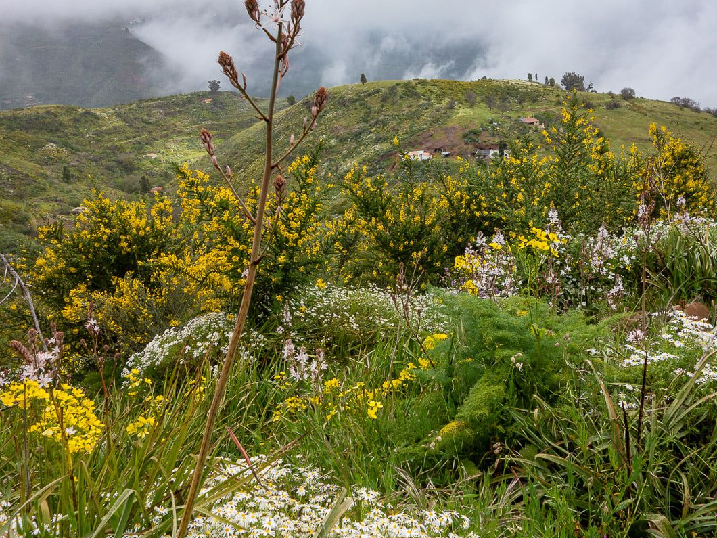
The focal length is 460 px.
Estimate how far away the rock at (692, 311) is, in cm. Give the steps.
Edge pixels: (678, 306), (710, 316)
Physical span ≈ 33.8 cm
Span in the image = √((710 - 678)² + (316 - 306)²) = 34 px
Distance = focal length × physical span / span in the image = 460 × 33.8 / 34 = 457.3 cm
